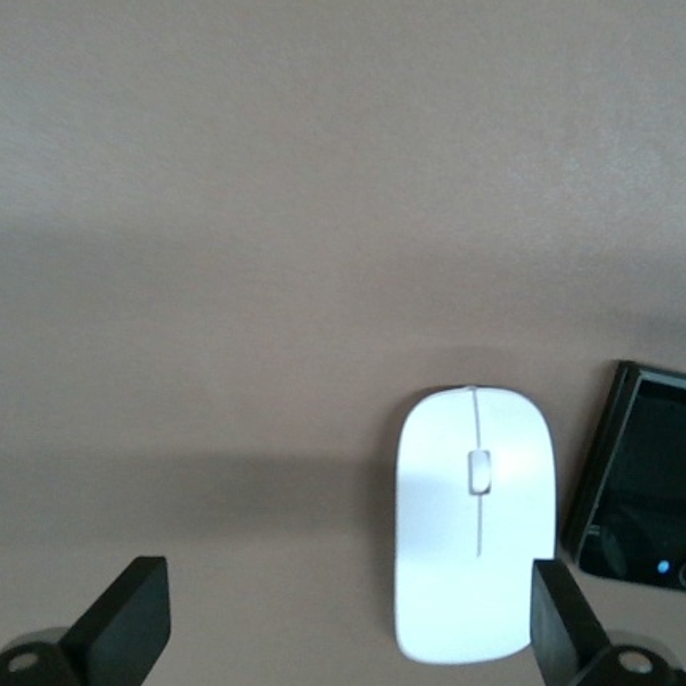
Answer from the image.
the white mouse width ... 55 mm
the white mouse distance to camera ... 208 mm
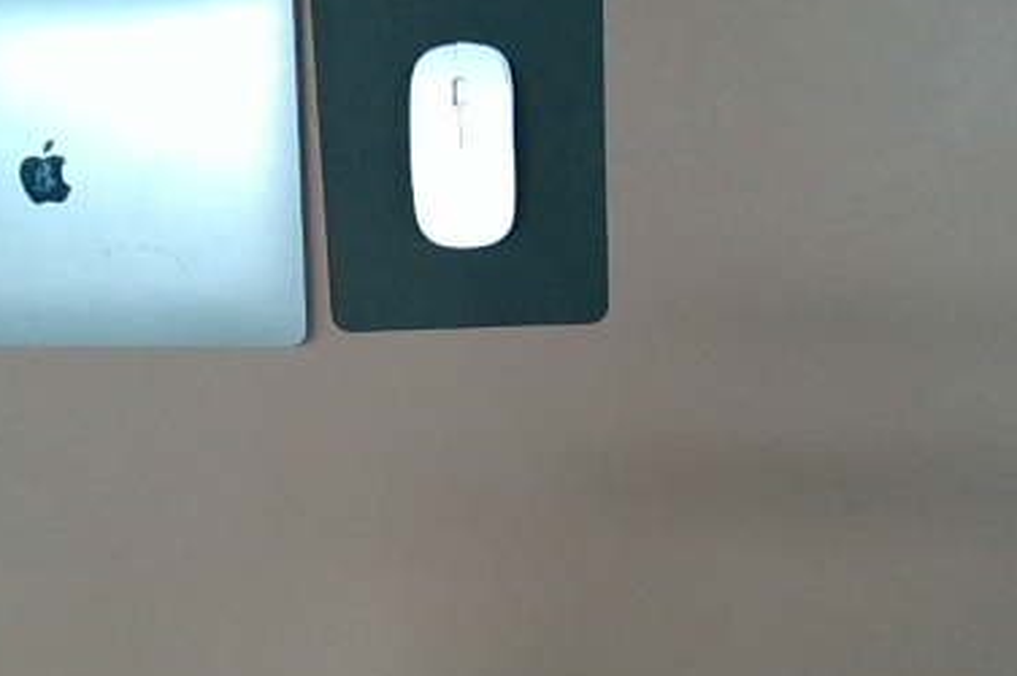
the mouse width ... 58 mm
the mouse distance to camera ... 574 mm
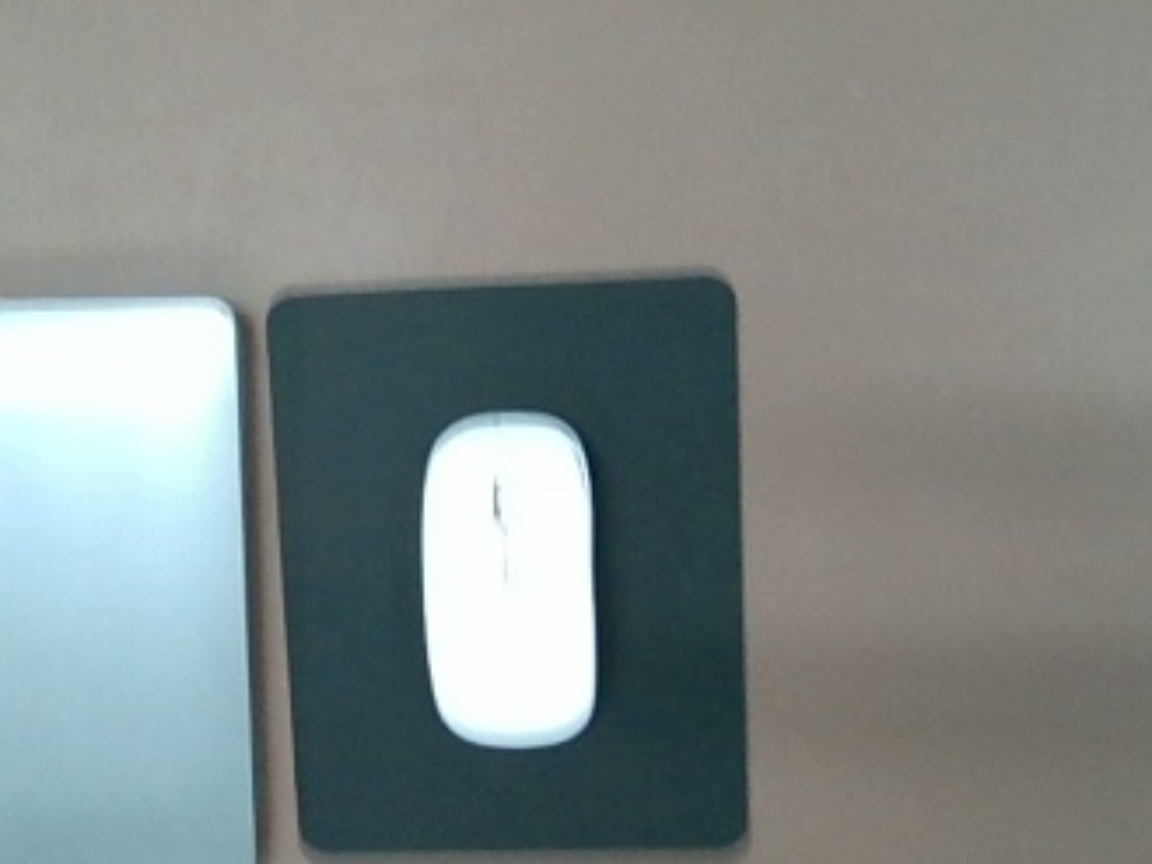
the white mouse distance to camera ... 456 mm
